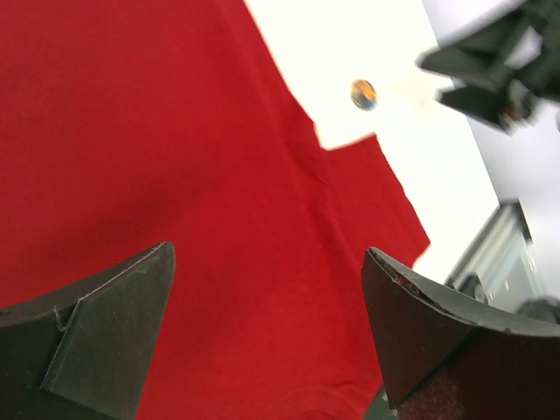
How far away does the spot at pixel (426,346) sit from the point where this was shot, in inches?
3.2 in
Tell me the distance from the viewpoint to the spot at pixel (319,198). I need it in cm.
37.8 cm
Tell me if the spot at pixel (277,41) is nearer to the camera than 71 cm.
yep
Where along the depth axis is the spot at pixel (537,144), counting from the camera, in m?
0.573 m
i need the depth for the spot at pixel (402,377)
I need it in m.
0.098 m
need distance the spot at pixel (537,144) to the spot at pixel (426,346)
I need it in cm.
65.1 cm
